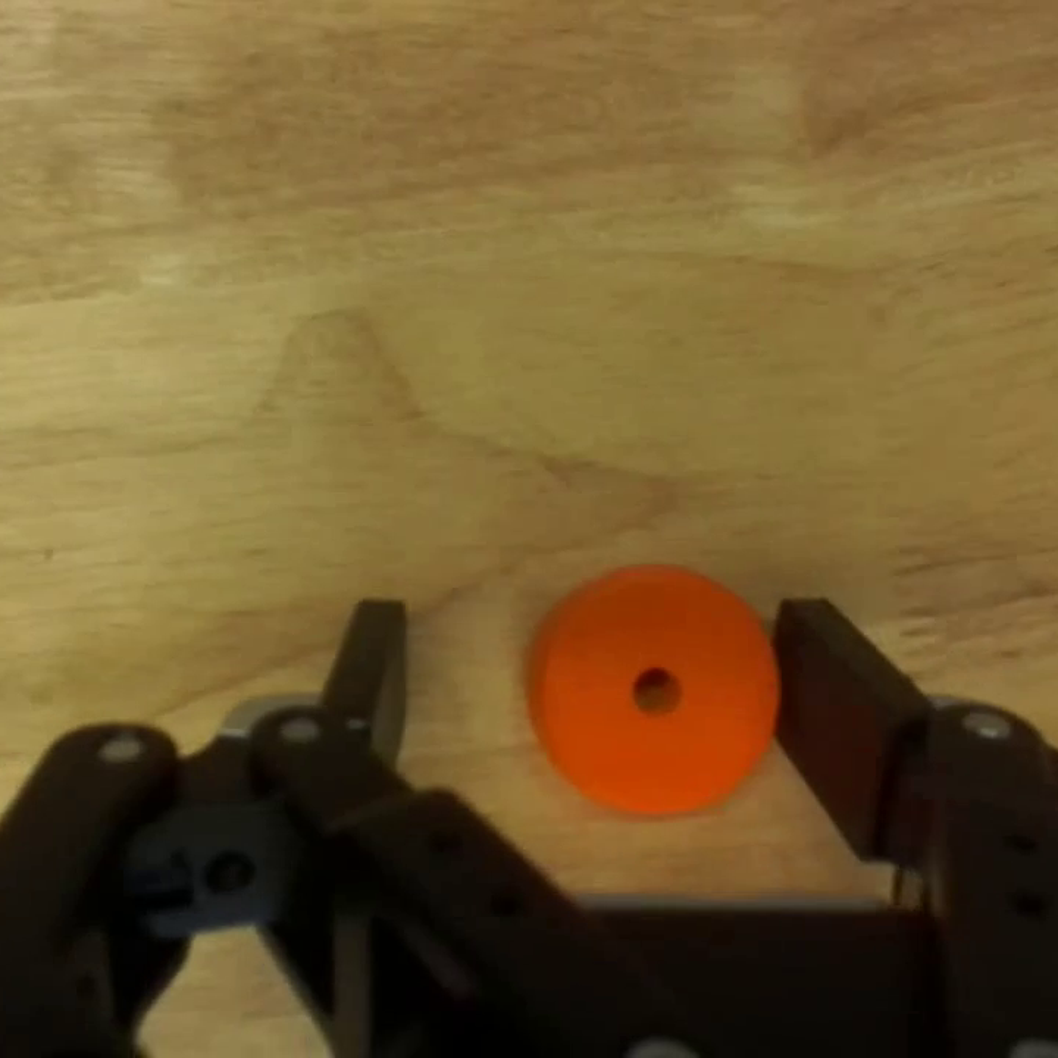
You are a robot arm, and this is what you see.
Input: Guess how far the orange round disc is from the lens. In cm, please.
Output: About 16.3 centimeters
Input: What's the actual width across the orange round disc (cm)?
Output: About 3.6 centimeters
